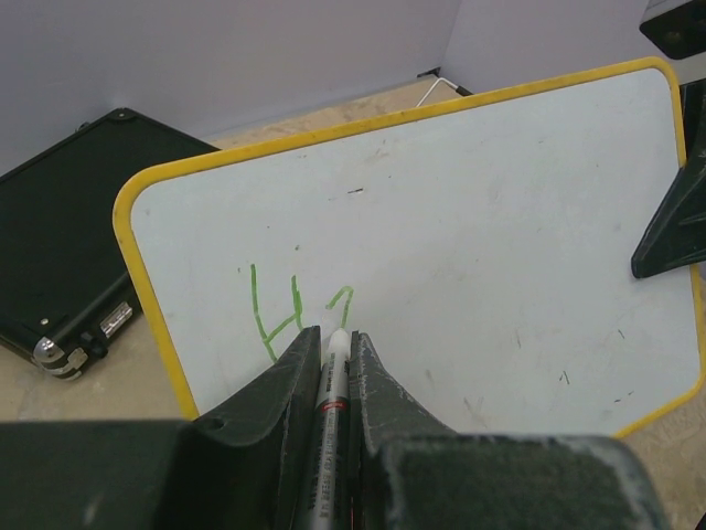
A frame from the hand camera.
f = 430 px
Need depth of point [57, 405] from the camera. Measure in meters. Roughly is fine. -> around 0.38 meters
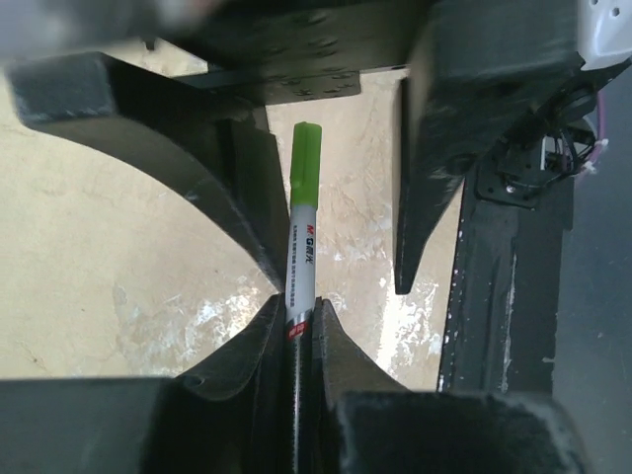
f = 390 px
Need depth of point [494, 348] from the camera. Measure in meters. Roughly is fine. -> around 0.39 meters
